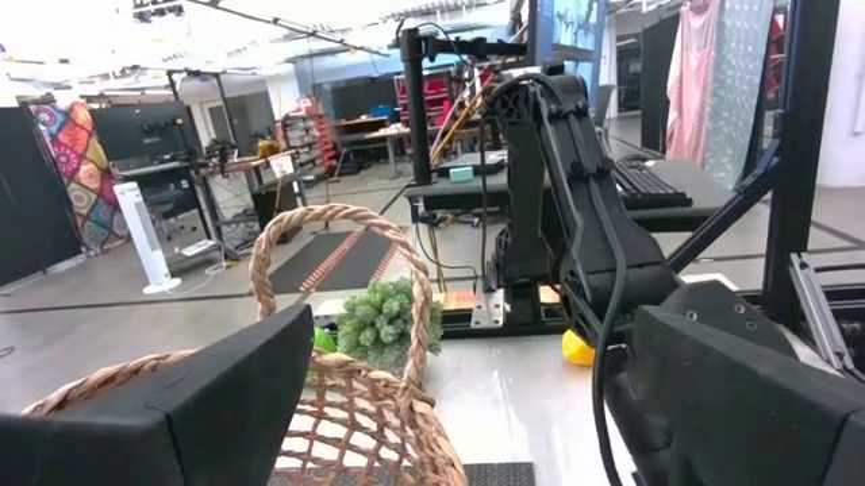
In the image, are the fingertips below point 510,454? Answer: No.
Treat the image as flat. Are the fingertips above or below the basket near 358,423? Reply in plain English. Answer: The fingertips appear above the basket near 358,423 in the image.
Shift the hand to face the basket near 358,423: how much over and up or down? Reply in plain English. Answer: Centering the claw on the basket near 358,423 means moving it 7.4 centimetres left and 20.3 centimetres down.
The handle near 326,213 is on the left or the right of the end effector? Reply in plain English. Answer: The handle near 326,213 is positioned to the gripper's left.
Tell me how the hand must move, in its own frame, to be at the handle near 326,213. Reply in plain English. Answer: Measured from the fingertips in the end effector's frame, the handle near 326,213 lies 8.1 centimetres left, 2.0 centimetres down and 17.4 centimetres forward.
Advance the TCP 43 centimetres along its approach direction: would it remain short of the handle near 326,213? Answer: No
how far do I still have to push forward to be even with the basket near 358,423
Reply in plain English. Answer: Ignoring sideways offset, the basket near 358,423 is ahead of the fingertips along the gripper's axis by 19.0 centimetres.
